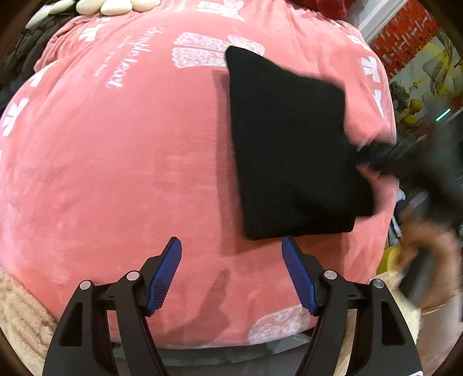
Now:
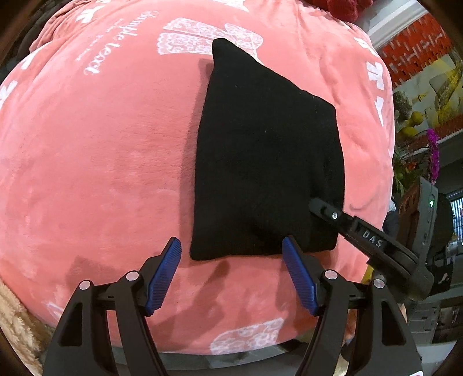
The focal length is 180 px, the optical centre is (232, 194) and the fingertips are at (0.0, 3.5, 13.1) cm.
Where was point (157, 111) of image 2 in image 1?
[188, 118]
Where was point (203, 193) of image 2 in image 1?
[245, 185]
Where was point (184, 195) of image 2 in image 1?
[222, 189]
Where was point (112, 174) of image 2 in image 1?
[152, 175]
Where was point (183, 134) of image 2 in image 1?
[215, 137]
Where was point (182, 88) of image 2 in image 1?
[206, 97]
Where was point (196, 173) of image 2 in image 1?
[238, 169]
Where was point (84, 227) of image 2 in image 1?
[124, 226]
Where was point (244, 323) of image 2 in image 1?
[279, 307]
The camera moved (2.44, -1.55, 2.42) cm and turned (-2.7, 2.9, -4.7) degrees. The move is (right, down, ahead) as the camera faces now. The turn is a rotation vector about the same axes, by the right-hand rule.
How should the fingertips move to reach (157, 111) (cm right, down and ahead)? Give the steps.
In image 1: (188, 118)
Lens distortion: too large to triangulate
Depth by eye: about 16.5 cm
Right of the camera: about -7.9 cm
Down from the camera: about -8.8 cm
From the fingertips = (right, down, depth) - fingertips = (-7.9, -8.8, 16.5) - (0.0, 3.5, 13.1) = (-7.9, -12.3, 3.4) cm
Is that point where the fingertips would close? no
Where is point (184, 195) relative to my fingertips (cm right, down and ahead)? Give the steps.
In image 1: (222, 189)
Lens distortion: small
With the camera's turn undone = (222, 189) rotated by (2.7, -2.9, 4.7) degrees = (214, 179)
Parallax in x = 214 - 184 = 30 px
Pixels from centre = 214 - 232 = -18 px
Depth = (focal length * move right - pixels from centre * move ahead) / parallax = (180 * 2.44 - (-18) * 2.42) / 30 = (439.2 - (-43.56)) / 30 = 482.76 / 30 = 16.1 cm
Right of the camera = (x - centre x) * depth / focal length = (184 - 232) * 16.1 / 180 = -4.3 cm
Down from the camera = (y - centre y) * depth / focal length = (195 - 194) * 16.1 / 180 = 0.1 cm
From the fingertips = (right, down, depth) - fingertips = (-4.3, 0.1, 16.1) - (0.0, 3.5, 13.1) = (-4.3, -3.4, 3.0) cm
Is that point where the fingertips would close? no
